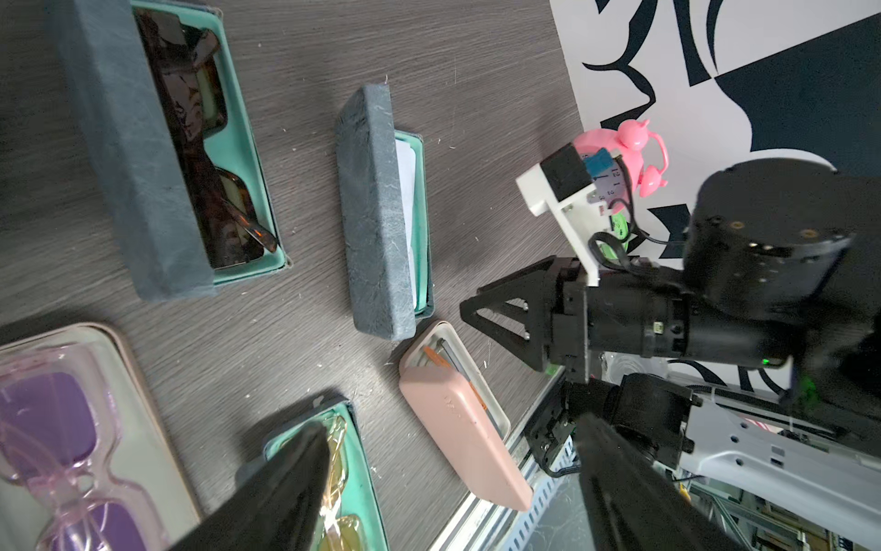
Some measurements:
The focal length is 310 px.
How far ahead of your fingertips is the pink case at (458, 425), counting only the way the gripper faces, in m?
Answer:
0.111 m.
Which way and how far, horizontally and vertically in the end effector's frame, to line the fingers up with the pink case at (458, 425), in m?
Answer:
0.009 m to the right, then 0.139 m down.
